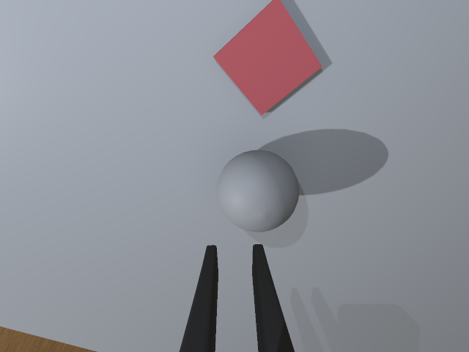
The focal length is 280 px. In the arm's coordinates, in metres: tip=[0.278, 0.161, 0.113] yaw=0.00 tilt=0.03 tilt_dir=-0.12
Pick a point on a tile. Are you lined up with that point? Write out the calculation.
Tile: pixel (268, 57)
Going straight down, the gripper lands at: (226, 123)
Gap right in the picture ≈ 0.031 m
Gap up in the picture ≈ 0.051 m
Picture right, in the arm's axes = (cos(yaw), sin(yaw)) = (cos(0.00), sin(0.00)) = (1.000, 0.000)
Picture up, in the arm's axes = (-sin(yaw), cos(yaw)) = (0.000, 1.000)
Move = gap right × picture right + gap up × picture up = 0.031 × (1.000, 0.000) + 0.051 × (0.000, 1.000) = (0.031, 0.051) m
Target = tip + move = (0.278, 0.161) + (0.031, 0.051) = (0.309, 0.212) m
Distance to move = √(0.031² + 0.051²) = 0.060 m
Lined up (within 0.02 m)? 0.060 ≥ 0.02, so no
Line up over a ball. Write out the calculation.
Ball: pixel (258, 191)
Going straight down, the gripper lands at: (226, 123)
Gap right in the picture ≈ 0.019 m
Gap up in the picture ≈ -0.028 m
Picture right, in the arm's axes = (cos(yaw), sin(yaw)) = (cos(0.00), sin(0.00)) = (1.000, 0.000)
Picture up, in the arm's axes = (-sin(yaw), cos(yaw)) = (0.000, 1.000)
Move = gap right × picture right + gap up × picture up = 0.019 × (1.000, 0.000) + (-0.028) × (0.000, 1.000) = (0.019, -0.028) m
Target = tip + move = (0.278, 0.161) + (0.019, -0.028) = (0.297, 0.133) m
Distance to move = √(0.019² + (-0.028)²) = 0.034 m
Already lined up (within 0.02 m)? 0.034 ≥ 0.02, so no
